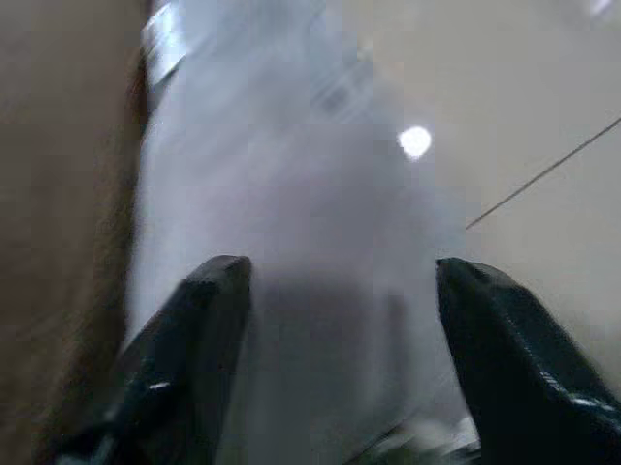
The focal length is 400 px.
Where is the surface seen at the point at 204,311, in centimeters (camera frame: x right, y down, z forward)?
(-2.0, 1.4, 7.2)

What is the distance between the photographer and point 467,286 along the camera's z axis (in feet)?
0.289

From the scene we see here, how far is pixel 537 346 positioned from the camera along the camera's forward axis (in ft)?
0.210

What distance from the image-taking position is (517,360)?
65mm

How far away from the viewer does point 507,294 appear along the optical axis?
78mm

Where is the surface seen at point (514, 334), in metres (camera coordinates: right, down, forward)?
(0.034, 0.017, 0.067)

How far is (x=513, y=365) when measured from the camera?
0.066m

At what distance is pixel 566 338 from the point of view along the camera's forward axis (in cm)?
6.8

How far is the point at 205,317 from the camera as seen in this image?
71mm

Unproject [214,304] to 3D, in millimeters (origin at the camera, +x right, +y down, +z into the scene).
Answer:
(-19, 14, 76)

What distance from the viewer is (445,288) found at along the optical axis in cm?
10.0

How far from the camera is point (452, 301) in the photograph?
0.094m
